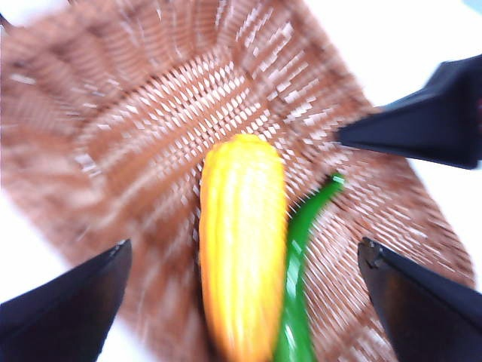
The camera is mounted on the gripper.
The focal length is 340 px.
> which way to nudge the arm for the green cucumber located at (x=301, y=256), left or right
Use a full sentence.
The green cucumber located at (x=301, y=256) lies to the gripper's right.
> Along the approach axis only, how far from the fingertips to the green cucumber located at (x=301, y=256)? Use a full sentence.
The remaining forward travel before the fingers are even with the green cucumber located at (x=301, y=256) is 85 mm.
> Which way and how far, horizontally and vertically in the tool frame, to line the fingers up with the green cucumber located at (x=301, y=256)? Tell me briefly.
Move 37 mm to the right and 57 mm down.
